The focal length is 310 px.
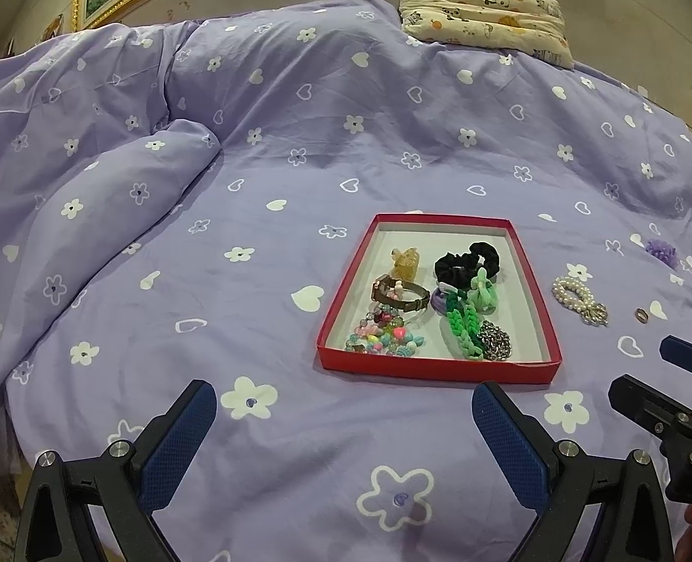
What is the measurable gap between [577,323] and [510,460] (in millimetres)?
283

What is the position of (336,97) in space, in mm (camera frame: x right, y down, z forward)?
(-19, -387, 565)

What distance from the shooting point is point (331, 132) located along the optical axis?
0.590m

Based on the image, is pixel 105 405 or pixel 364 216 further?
pixel 364 216

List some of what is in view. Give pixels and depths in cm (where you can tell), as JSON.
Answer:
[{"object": "small ring", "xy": [641, 315]}, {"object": "pearl bracelet", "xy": [580, 299]}, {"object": "red tray", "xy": [438, 373], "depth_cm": 22.9}]

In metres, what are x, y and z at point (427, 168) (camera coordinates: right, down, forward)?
(0.163, -0.227, 0.574)

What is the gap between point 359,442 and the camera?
16.7 cm

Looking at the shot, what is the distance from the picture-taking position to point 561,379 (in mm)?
209

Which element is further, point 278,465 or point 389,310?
point 389,310

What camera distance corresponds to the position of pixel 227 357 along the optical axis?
255mm

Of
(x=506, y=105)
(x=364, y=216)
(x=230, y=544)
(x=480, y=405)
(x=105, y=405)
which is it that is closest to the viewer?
(x=480, y=405)

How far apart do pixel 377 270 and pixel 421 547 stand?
1.030 feet

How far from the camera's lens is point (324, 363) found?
26.0 cm

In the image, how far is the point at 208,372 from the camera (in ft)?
0.784

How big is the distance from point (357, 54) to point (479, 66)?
27.5 cm

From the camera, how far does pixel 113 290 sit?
1.176ft

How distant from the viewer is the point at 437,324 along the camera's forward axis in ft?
0.972

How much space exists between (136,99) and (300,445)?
2.987ft
